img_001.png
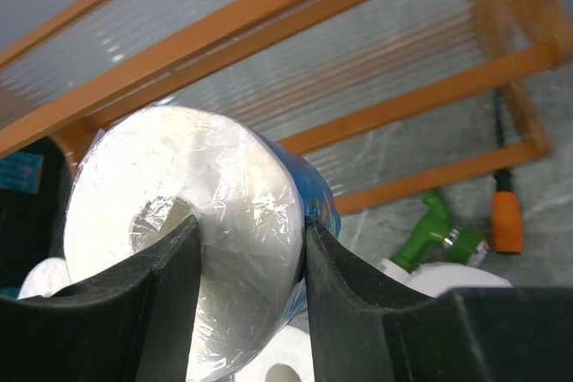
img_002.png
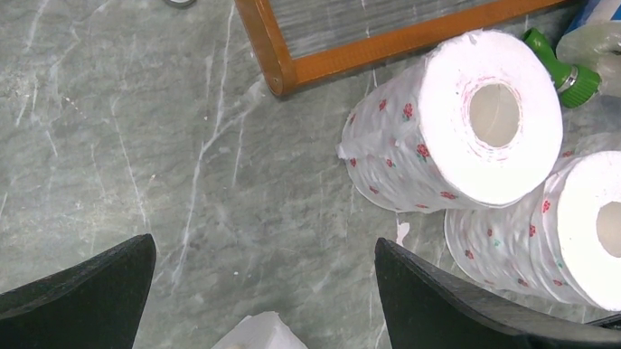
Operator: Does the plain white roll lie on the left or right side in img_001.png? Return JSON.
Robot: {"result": "left"}
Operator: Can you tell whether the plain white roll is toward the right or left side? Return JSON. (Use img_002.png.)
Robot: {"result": "right"}
